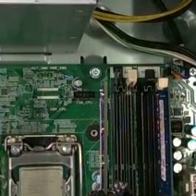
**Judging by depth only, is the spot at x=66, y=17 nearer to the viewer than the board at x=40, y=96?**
Yes

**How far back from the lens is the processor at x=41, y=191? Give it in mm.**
257 millimeters

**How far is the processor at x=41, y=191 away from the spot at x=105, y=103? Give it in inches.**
3.0 inches

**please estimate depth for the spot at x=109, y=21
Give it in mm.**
258 millimeters

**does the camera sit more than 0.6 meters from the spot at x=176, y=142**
No

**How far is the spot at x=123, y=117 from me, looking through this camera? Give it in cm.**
26.4 centimeters

